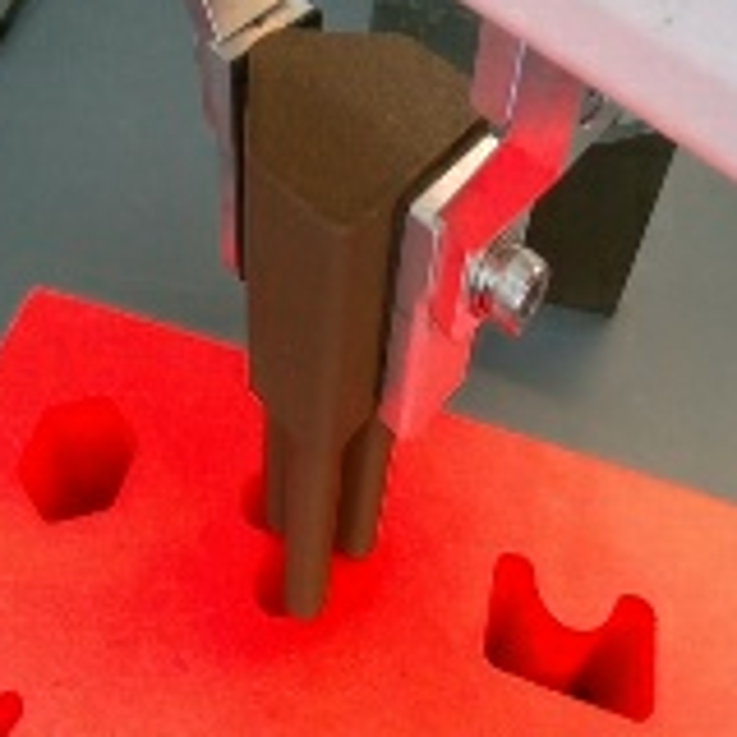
### Find the red board and give the pixel.
(39, 601)

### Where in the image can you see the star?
No star in view, so I can't say.

